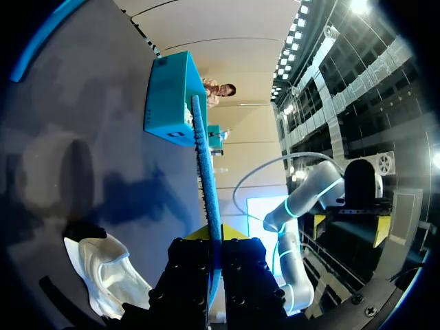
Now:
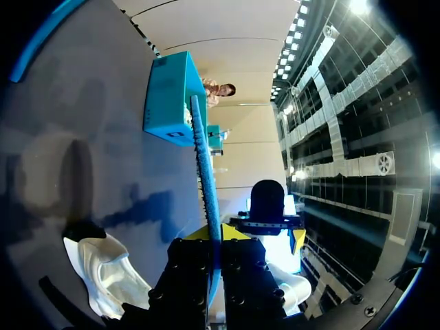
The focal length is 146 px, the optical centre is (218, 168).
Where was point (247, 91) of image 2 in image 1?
[248, 91]
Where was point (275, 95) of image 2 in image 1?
[275, 95]
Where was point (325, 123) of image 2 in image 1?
[325, 123]
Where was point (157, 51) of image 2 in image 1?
[158, 51]
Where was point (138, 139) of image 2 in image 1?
[139, 139]
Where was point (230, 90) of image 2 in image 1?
[230, 90]
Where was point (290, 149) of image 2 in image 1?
[290, 149]
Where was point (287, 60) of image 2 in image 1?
[288, 60]
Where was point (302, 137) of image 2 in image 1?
[303, 137]
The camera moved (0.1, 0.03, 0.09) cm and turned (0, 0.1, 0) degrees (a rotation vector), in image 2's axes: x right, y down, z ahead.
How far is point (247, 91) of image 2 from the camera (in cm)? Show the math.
Same point in image 1: (248, 91)
Lens distortion: too large to triangulate
Depth by eye: about 242.9 cm
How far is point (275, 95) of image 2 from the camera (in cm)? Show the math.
Same point in image 1: (275, 95)
Lens distortion: too large to triangulate
Depth by eye: about 608.7 cm
